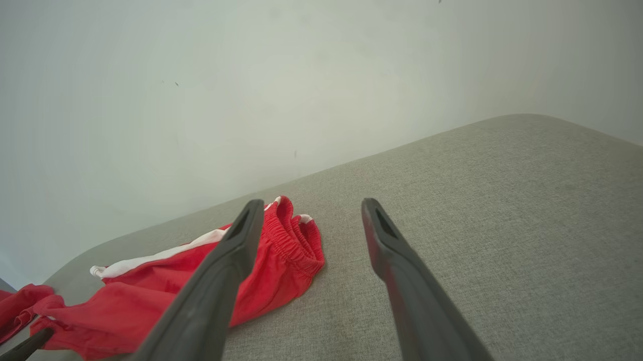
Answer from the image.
**Point to the garment. Answer None if you can't see it.**
x=296, y=245

